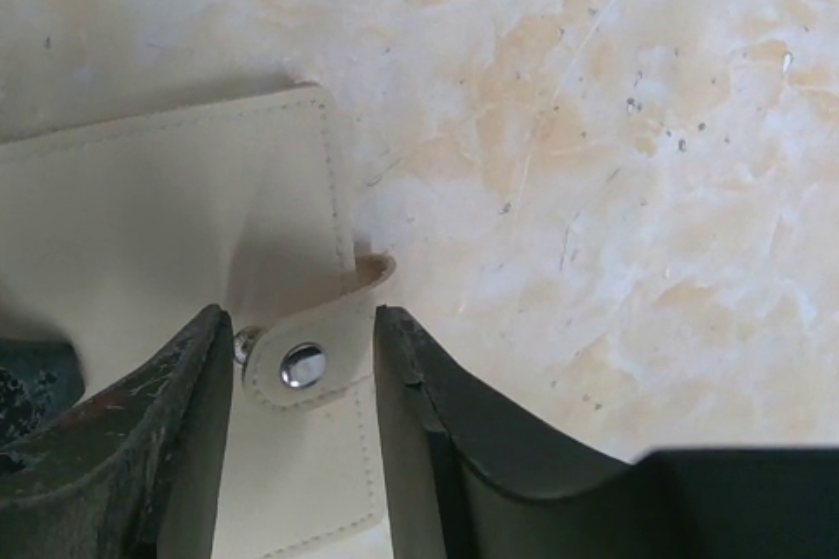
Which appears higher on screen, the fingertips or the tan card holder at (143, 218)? The tan card holder at (143, 218).
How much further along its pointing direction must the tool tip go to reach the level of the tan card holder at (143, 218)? About 1.3 centimeters.
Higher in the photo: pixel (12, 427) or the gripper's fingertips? The gripper's fingertips.
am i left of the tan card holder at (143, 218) Nope
